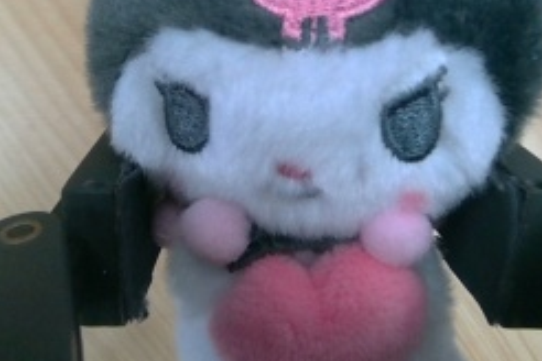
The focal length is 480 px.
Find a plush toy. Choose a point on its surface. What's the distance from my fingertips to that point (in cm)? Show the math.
Where the fingertips would meet: at (290, 139), depth ≈ 11.2 cm
Plush toy: at (322, 16), depth ≈ 6.4 cm
Ahead = object depth - fingertip depth = 6.4 - 11.2 = -4.8 cm
Right of the fingertips ≈ 0.1 cm
Down from the fingertips ≈ -1.9 cm
Total distance = √(ahead² + right² + down²) = √((-4.8)² + 0.1² + (-1.9)²) = 5.2 cm
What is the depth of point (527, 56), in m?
0.07
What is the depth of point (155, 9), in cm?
6.8
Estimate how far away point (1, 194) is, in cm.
24.4
